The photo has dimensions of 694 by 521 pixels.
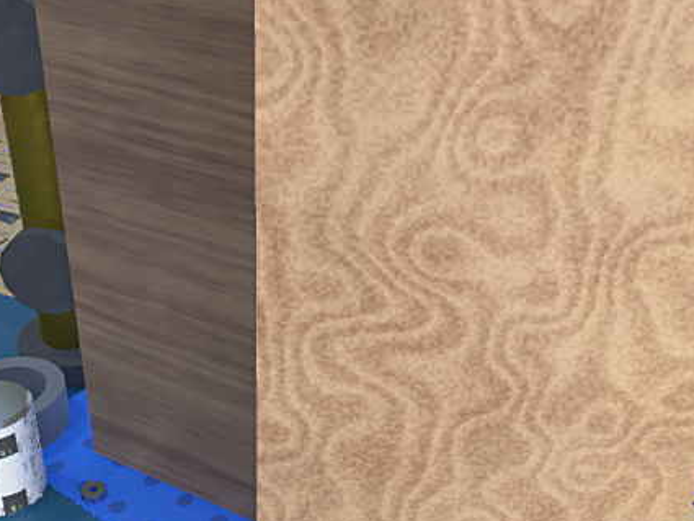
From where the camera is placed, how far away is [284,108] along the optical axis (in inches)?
13.19

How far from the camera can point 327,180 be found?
0.350m

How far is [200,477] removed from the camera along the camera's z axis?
2.655 feet

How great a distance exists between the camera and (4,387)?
789 millimetres

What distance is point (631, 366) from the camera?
1.290 feet

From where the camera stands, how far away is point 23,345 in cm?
97.6

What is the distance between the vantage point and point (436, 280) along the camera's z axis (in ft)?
1.220

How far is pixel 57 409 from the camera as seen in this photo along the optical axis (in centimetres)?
88.1

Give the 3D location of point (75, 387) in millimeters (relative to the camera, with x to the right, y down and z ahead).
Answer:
(-312, 147, 970)

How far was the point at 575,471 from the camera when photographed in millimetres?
426
